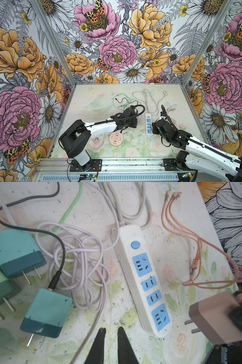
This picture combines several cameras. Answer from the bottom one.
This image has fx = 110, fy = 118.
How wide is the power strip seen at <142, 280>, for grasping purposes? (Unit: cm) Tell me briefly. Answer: 5.5 cm or so.
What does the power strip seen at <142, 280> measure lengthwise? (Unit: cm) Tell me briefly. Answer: Estimated 18.6 cm.
